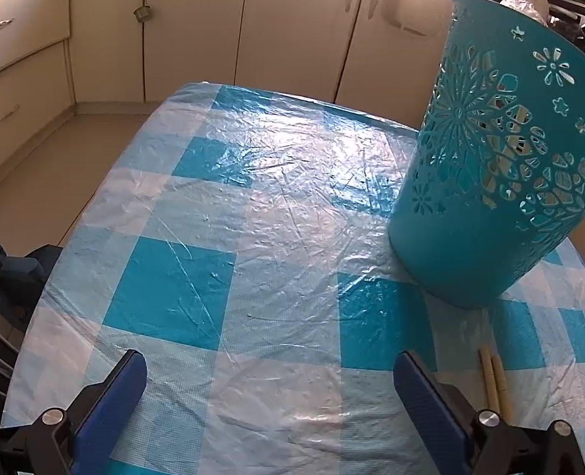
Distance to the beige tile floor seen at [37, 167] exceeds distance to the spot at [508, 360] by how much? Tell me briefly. 66.2 centimeters, approximately.
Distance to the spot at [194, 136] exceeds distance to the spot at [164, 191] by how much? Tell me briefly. 5.1 centimeters, approximately.
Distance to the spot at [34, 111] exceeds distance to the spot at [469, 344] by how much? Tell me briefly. 63.4 centimeters, approximately.
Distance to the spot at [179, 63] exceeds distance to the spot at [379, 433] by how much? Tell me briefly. 85.0 centimeters, approximately.
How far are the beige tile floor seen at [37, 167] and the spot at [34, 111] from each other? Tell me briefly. About 24.5 centimeters, straight-line.
